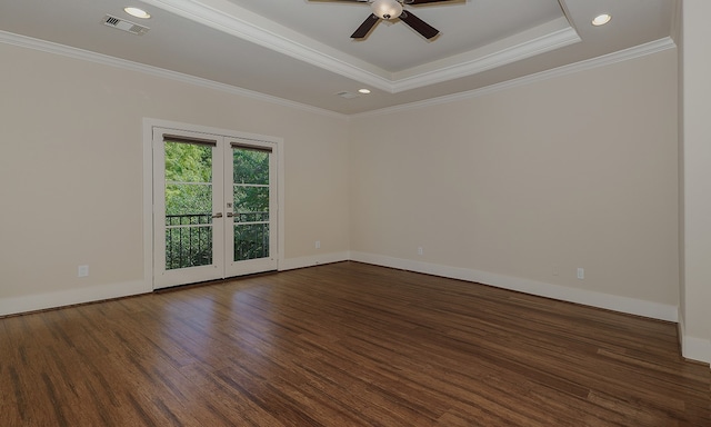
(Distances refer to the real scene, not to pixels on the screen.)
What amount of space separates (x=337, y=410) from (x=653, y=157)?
3.98m

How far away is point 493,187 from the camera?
4.86m

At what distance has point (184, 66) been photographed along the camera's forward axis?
168 inches

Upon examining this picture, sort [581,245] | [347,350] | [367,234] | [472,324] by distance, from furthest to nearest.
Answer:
[367,234]
[581,245]
[472,324]
[347,350]

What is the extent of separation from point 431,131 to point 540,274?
8.62ft

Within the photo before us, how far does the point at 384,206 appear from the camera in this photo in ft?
20.6

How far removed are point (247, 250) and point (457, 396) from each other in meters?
4.06

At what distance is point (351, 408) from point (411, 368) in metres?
0.64

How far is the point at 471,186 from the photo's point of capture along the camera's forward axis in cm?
509

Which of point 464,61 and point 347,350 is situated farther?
point 464,61

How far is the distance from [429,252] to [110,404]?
4.49 meters

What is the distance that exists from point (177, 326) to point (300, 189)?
10.7ft

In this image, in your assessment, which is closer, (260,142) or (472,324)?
(472,324)

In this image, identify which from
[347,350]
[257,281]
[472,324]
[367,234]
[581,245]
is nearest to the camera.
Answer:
[347,350]

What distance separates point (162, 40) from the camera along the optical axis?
3.55 meters

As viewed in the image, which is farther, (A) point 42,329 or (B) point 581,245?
(B) point 581,245

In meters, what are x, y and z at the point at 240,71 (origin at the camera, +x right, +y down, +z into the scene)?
(-1.46, -1.80, 4.41)

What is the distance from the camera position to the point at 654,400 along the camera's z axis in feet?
6.91

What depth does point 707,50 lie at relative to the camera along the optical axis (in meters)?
2.53

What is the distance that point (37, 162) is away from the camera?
3.67m

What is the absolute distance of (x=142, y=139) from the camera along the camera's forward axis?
4348 mm

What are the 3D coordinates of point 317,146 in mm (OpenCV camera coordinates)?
(-701, -1229, 6355)

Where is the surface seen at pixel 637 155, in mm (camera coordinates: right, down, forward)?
(3000, -621, 3703)
